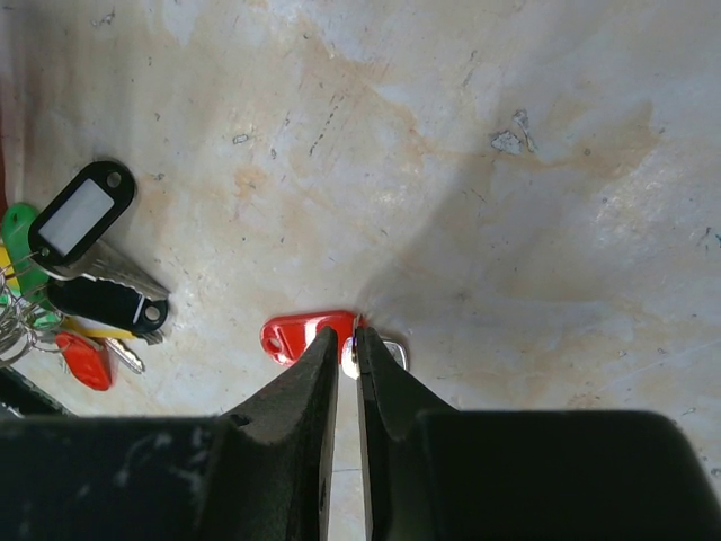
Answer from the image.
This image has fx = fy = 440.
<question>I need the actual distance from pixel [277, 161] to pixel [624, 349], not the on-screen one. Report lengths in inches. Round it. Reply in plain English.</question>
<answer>Measured in 3D, the distance from pixel [277, 161] to pixel [624, 349] is 5 inches.</answer>
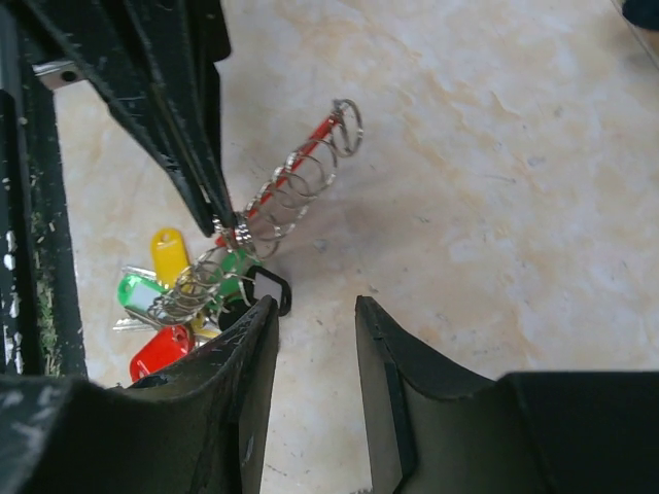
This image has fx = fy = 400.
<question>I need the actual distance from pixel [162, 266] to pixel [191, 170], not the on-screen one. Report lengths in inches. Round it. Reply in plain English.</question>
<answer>Measured in 3D, the distance from pixel [162, 266] to pixel [191, 170] is 5 inches.</answer>
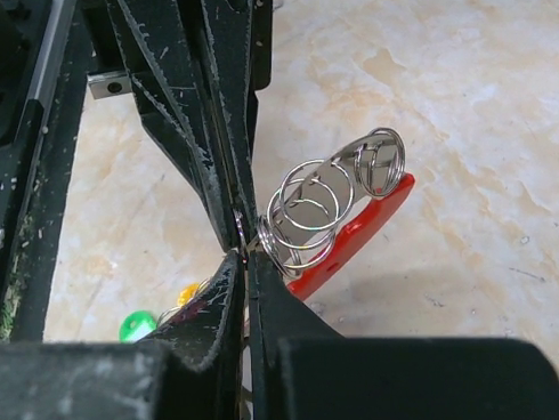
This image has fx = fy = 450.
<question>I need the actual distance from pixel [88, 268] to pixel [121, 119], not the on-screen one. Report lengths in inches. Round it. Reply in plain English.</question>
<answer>Measured in 3D, the distance from pixel [88, 268] to pixel [121, 119] is 5 inches.</answer>
